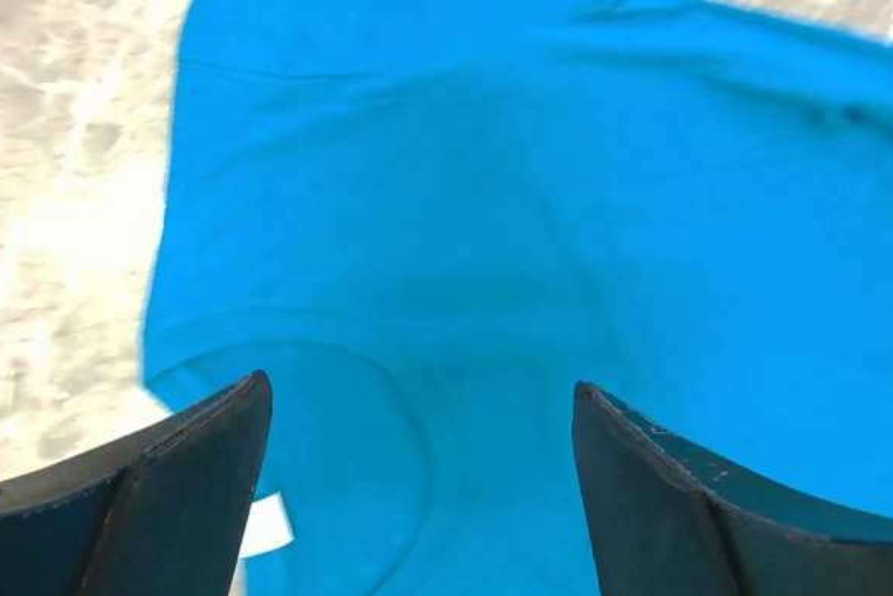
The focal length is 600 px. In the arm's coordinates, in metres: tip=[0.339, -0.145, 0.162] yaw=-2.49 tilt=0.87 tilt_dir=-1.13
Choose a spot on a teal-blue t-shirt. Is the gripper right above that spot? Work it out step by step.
Teal-blue t-shirt: at (495, 181)
Spot straight below the gripper: (360, 347)
Error right in the picture ≈ 0.066 m
Error up in the picture ≈ 0.083 m
Picture right, in the arm's axes = (cos(yaw), sin(yaw)) = (cos(-2.49), sin(-2.49)) = (-0.795, -0.606)
Picture up, in the arm's axes = (-sin(yaw), cos(yaw)) = (0.606, -0.795)
Move = error right · picture right + error up · picture up = 0.066 · (-0.795, -0.606) + 0.083 · (0.606, -0.795) = (-0.002, -0.106) m
Goal = tip + move = (0.339, -0.145) + (-0.002, -0.106) = (0.337, -0.251) m
Length of the move = √((-0.002)² + (-0.106)²) = 0.106 m
Lined up (within 0.02 m)? 0.106 ≥ 0.02, so no
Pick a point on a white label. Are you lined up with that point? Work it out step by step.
White label: at (267, 529)
Spot straight below the gripper: (360, 347)
Error right in the picture ≈ -0.045 m
Error up in the picture ≈ -0.085 m
Picture right, in the arm's axes = (cos(yaw), sin(yaw)) = (cos(-2.49), sin(-2.49)) = (-0.795, -0.606)
Picture up, in the arm's axes = (-sin(yaw), cos(yaw)) = (0.606, -0.795)
Move = error right · picture right + error up · picture up = -0.045 · (-0.795, -0.606) + (-0.085) · (0.606, -0.795) = (-0.016, 0.095) m
Goal = tip + move = (0.339, -0.145) + (-0.016, 0.095) = (0.323, -0.050) m
Length of the move = √((-0.016)² + 0.095²) = 0.096 m
Lined up (within 0.02 m)? 0.096 ≥ 0.02, so no
